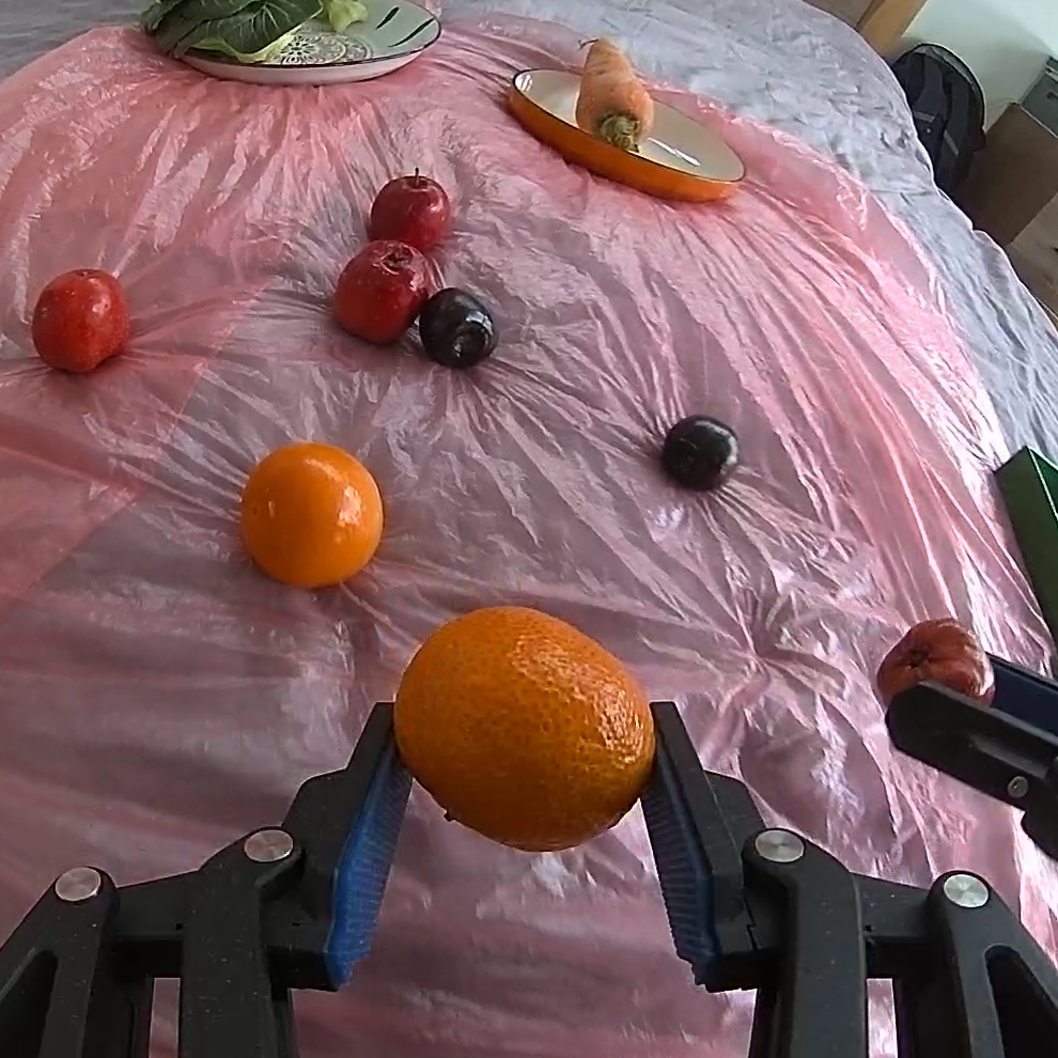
Question: To bring the camera into contact with one of the smooth orange at pixel x=524, y=725 or the carrot, which needs more travel? Format: JSON
Answer: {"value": "the carrot"}

Question: With focus locked on the carrot, does the smooth orange at pixel x=524, y=725 sit in front of the focus or behind the focus? Format: JSON
Answer: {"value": "in front of the focus"}

